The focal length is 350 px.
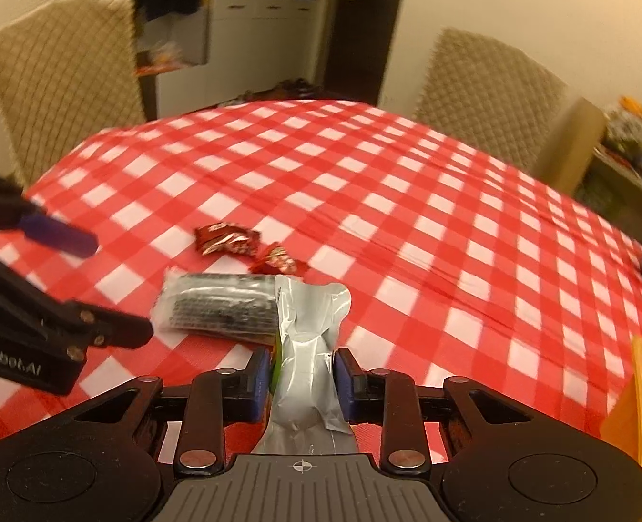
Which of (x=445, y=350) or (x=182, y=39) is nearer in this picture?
(x=445, y=350)

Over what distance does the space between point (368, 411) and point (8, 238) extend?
0.310m

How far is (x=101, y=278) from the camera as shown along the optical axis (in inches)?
8.32

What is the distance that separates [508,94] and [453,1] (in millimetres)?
445

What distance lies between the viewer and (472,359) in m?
0.215

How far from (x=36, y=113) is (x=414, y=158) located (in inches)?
31.93

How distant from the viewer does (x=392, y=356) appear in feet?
0.685

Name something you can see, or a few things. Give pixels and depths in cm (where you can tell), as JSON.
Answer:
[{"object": "clear packet", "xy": [222, 308]}, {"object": "silver snack pouch", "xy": [308, 346], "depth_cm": 13.9}]

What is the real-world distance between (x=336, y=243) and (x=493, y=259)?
5.88 inches

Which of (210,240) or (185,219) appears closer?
(210,240)

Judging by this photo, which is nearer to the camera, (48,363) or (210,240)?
(48,363)

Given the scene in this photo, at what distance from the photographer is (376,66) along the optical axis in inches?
105.31

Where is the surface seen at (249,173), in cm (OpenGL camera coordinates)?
(-6.8, 8.5, -33.3)

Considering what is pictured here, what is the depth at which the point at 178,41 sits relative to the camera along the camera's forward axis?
183.6 centimetres

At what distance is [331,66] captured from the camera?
291.1 centimetres

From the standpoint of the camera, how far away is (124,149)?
33.5cm

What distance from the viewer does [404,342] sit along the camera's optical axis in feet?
0.713

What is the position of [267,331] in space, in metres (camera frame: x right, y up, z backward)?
(-0.029, -0.038, -0.189)
